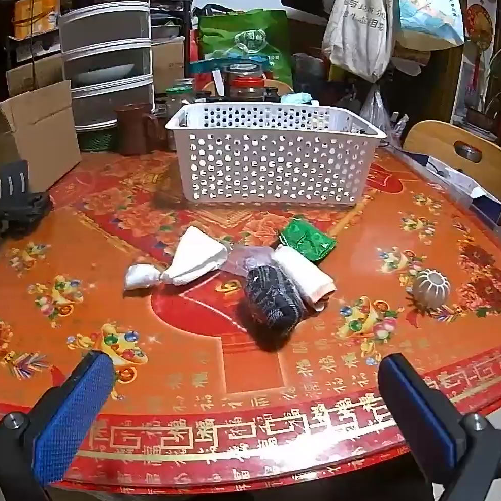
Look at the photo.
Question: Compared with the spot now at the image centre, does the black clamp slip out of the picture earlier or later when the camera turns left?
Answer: Later

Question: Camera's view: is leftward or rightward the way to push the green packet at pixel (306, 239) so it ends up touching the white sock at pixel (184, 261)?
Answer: Leftward

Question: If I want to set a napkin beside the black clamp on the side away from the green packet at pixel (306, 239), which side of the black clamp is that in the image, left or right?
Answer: Left

